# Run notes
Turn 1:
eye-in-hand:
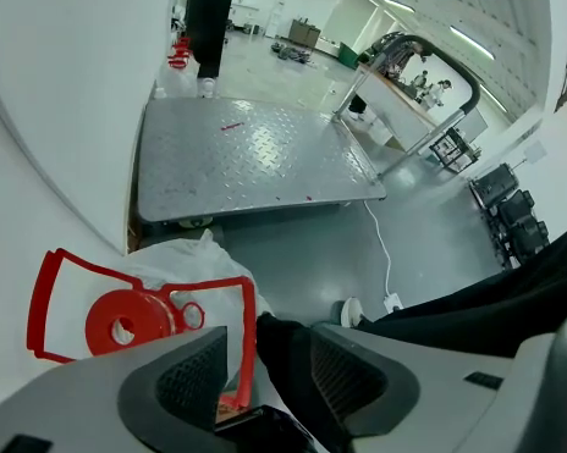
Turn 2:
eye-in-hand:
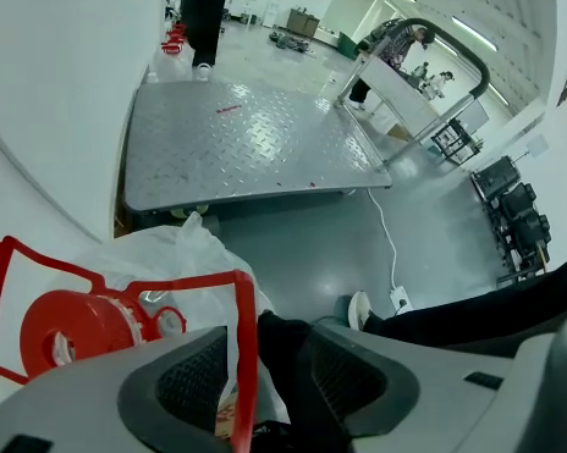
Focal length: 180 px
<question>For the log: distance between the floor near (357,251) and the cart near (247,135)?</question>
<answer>I'd say 642 millimetres.</answer>
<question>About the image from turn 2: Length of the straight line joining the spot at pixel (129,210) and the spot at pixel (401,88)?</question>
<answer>Just about 1079 millimetres.</answer>
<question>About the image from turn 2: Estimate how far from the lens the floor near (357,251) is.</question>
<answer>The floor near (357,251) sits about 785 millimetres away.</answer>
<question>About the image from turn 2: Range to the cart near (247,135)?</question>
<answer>Roughly 588 millimetres from the viewpoint.</answer>
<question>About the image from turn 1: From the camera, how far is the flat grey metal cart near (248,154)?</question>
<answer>Estimated at 645 millimetres.</answer>
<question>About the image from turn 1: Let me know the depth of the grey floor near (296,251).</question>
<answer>It's roughly 739 millimetres from the lens.</answer>
